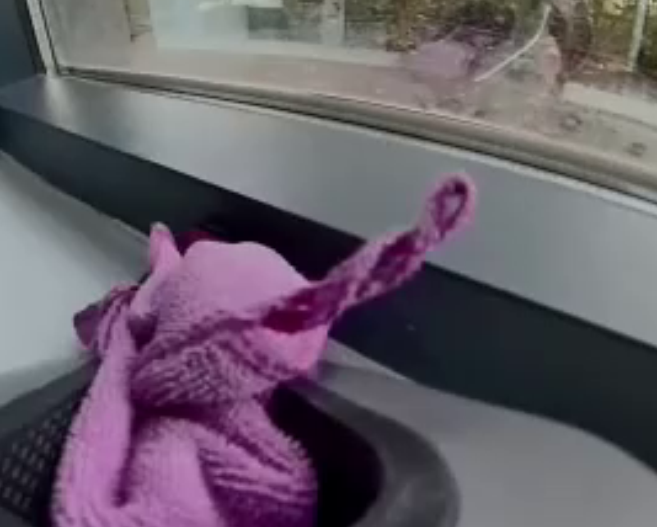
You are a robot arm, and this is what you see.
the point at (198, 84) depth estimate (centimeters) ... 21
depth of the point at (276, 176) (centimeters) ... 14
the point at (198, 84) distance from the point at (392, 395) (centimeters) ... 20
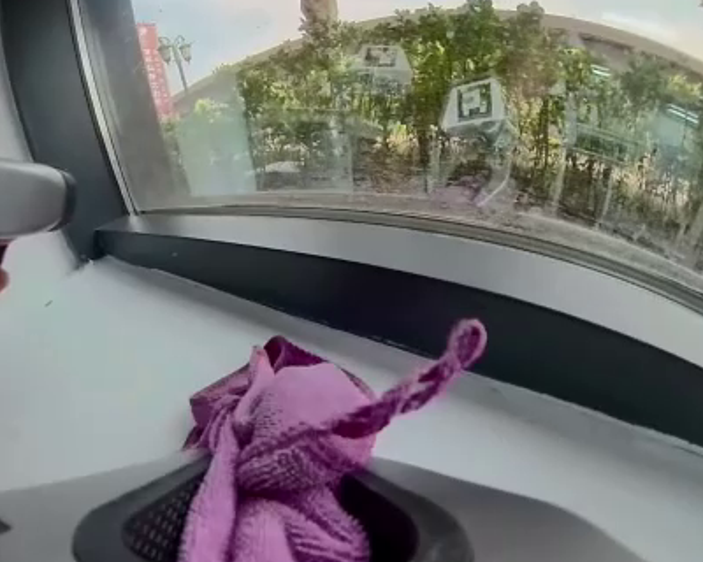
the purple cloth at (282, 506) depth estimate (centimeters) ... 6
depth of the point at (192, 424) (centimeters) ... 11
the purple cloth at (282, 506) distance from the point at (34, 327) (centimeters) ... 37
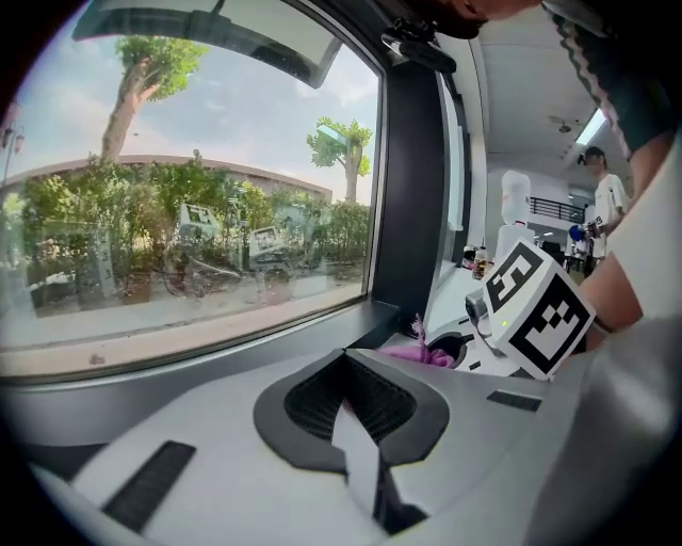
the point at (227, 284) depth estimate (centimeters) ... 16
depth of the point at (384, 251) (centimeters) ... 31
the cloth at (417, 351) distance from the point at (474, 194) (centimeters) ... 282
